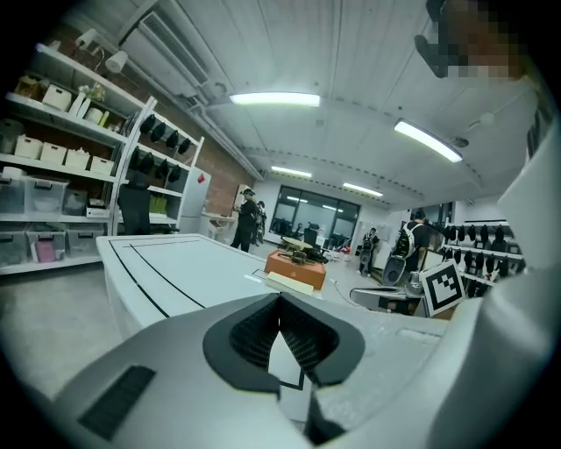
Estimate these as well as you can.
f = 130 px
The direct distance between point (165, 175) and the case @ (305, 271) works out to 1.95 metres.
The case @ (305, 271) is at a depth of 0.50 metres.
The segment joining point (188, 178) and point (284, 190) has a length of 3.60 metres.
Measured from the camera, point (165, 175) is 1.33 metres away.
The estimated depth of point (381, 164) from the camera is 2.50 metres.
